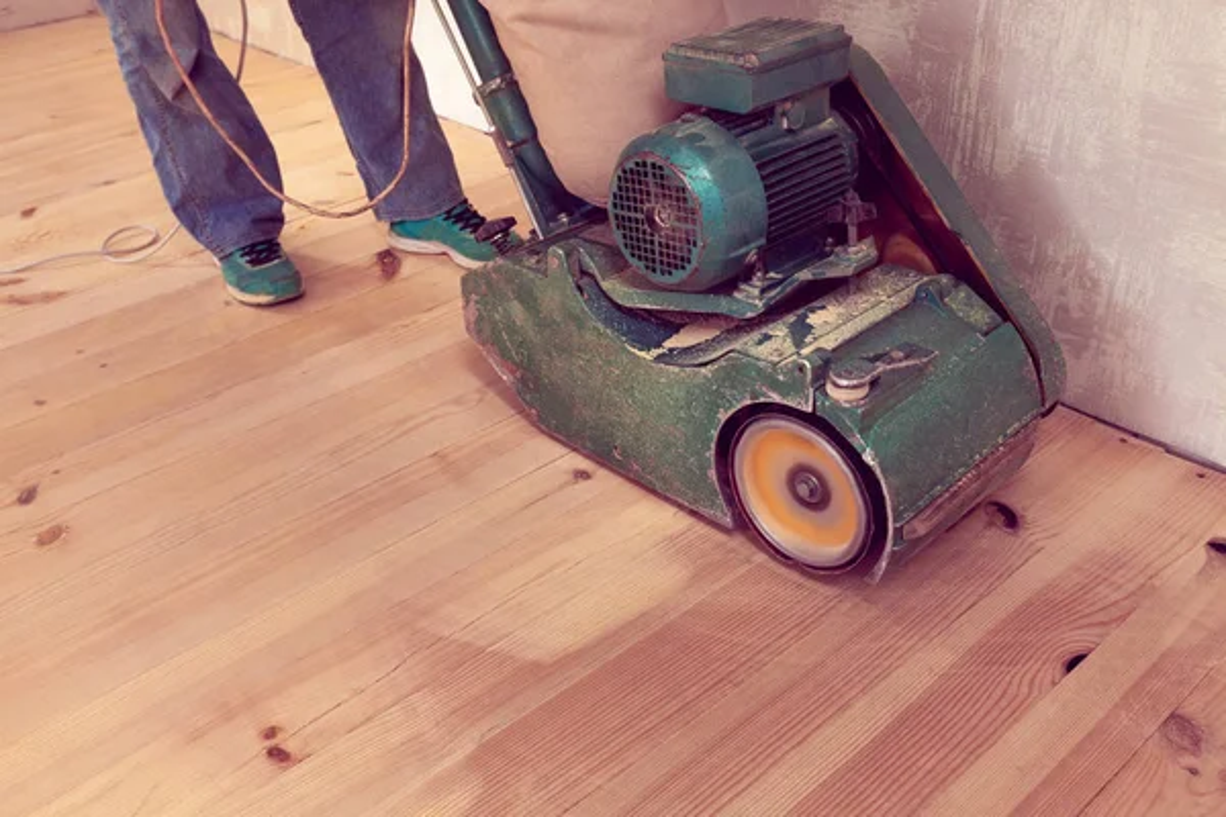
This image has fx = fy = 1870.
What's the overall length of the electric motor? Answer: 0.34 m.
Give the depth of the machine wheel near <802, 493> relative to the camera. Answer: 2.09 m.
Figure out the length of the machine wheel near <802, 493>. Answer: 0.20 m.
